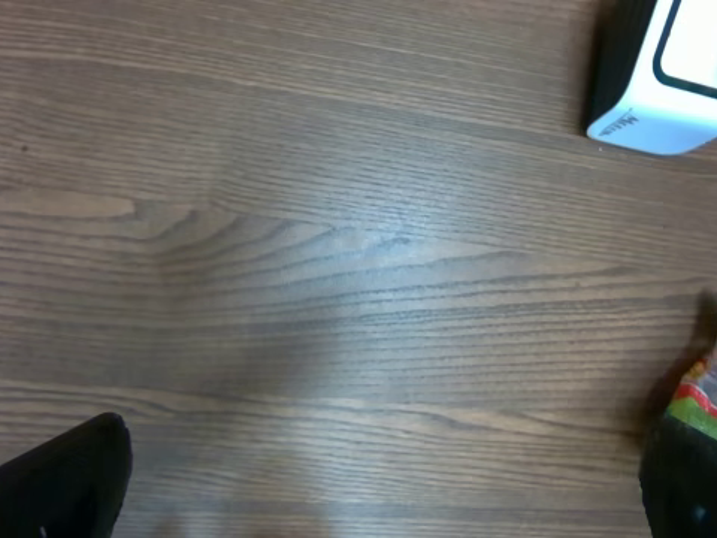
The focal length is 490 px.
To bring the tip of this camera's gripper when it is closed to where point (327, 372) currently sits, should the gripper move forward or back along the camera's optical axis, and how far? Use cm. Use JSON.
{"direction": "forward", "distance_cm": 24.7}

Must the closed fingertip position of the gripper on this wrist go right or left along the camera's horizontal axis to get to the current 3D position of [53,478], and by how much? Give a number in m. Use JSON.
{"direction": "left", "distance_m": 0.050}

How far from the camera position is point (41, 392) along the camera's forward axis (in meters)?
0.315

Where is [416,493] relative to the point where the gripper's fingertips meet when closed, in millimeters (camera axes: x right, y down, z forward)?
(39, 129, 254)

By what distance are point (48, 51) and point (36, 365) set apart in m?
0.202

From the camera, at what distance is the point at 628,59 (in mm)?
325

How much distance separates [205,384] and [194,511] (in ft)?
0.279

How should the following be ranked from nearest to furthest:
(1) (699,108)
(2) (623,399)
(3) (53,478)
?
(3) (53,478) < (1) (699,108) < (2) (623,399)

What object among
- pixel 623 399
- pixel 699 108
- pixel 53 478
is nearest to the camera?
pixel 53 478

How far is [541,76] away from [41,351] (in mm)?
403

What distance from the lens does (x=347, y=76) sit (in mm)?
348

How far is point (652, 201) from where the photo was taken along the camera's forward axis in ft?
1.254

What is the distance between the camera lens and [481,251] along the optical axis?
0.360 m

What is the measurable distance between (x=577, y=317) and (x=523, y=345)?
0.050 metres

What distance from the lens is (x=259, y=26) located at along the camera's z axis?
339 mm

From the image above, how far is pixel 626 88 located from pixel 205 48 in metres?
0.287

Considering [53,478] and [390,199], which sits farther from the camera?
[390,199]

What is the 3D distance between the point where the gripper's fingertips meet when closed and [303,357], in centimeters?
25.0

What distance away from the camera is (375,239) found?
1.144 ft

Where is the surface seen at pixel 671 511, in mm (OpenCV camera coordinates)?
(53, 41, 79)

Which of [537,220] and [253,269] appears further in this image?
[537,220]

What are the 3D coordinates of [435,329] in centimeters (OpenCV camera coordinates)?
(5.7, 4.4, 35.4)

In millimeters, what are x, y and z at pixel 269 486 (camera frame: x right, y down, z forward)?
(-61, 149, 335)

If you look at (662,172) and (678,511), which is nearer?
(678,511)

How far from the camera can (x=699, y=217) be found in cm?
38.9

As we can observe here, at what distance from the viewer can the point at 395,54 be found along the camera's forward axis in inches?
13.91

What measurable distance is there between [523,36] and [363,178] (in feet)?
0.558
